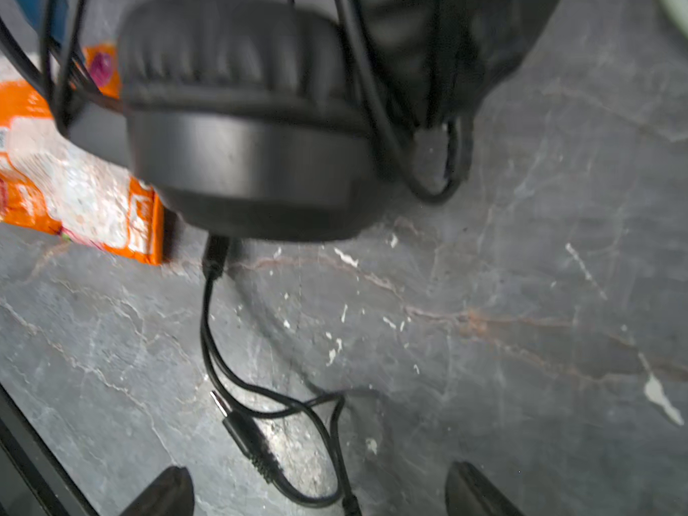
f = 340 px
### Suppose the black headphones located at x=266, y=116 and the orange snack packet located at x=17, y=177 traded spots. Would the black headphones located at x=266, y=116 then be nearer the camera than the orange snack packet located at x=17, y=177?
no

### Pushing the orange snack packet located at x=17, y=177 leftward: does that bring it nearer the image centre?
no

### If a sideways scanning beam hits the orange snack packet located at x=17, y=177 after the black headphones located at x=266, y=116, is it travelling toward the left or right?
left

